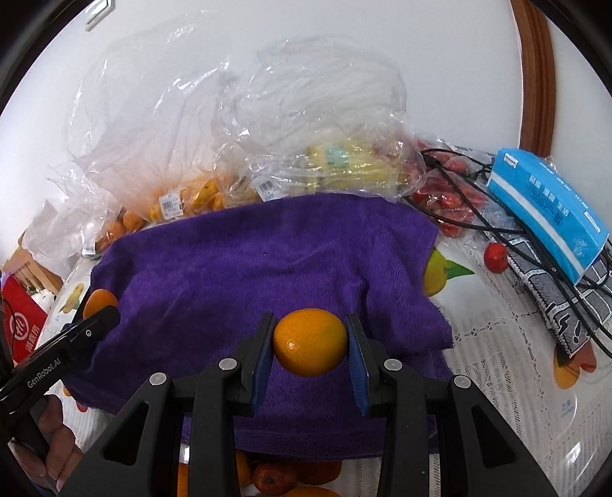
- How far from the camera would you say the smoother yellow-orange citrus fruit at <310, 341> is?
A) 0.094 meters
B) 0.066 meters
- A
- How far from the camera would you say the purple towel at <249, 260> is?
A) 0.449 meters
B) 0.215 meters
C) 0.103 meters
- B
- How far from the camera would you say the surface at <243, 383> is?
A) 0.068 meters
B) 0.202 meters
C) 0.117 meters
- A
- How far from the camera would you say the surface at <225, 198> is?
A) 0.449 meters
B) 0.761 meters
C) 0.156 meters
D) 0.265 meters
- D
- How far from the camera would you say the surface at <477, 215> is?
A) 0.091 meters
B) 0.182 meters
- B
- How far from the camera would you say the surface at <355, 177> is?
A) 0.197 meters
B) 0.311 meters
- A
